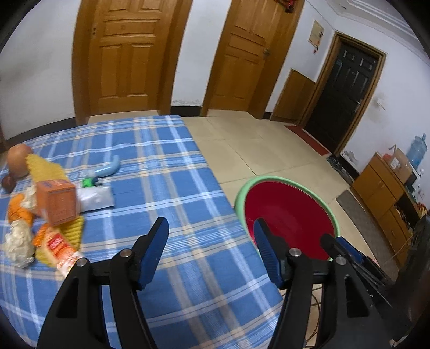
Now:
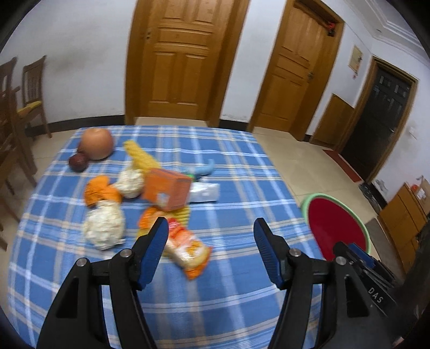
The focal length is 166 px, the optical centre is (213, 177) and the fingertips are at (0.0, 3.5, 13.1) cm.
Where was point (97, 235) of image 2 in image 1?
[10, 255]
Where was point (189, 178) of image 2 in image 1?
[72, 186]
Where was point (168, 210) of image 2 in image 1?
[53, 225]
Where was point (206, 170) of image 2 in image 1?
[107, 171]
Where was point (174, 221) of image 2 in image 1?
[59, 237]
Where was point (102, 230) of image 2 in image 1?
[10, 251]
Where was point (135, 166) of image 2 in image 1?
[34, 181]
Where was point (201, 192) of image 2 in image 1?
[92, 198]
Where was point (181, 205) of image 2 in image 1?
[69, 217]
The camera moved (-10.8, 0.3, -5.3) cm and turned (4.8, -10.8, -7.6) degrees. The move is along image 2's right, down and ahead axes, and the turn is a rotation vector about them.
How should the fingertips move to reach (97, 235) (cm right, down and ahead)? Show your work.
Match in image 1: (10, 255)
Lens distortion: too large to triangulate
Depth ~ 14.6 cm
Right of the camera ~ -13.2 cm
Down from the camera ~ 6.6 cm
Offset = (right, down, depth) - fingertips = (-13.2, 6.6, 14.6) - (0.0, 3.5, 13.1) = (-13.2, 3.1, 1.5) cm
Between the fingers? no
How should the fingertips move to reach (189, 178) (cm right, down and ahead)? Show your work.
Match in image 1: (72, 186)
Lens distortion: too large to triangulate
Depth ~ 21.2 cm
Right of the camera = (x - centre x) * depth / focal length = (189 - 213) * 21.2 / 166 = -3.1 cm
Down from the camera = (y - centre y) * depth / focal length = (178 - 177) * 21.2 / 166 = 0.1 cm
Offset = (right, down, depth) - fingertips = (-3.1, 0.1, 21.2) - (0.0, 3.5, 13.1) = (-3.1, -3.4, 8.1) cm
Between the fingers? no
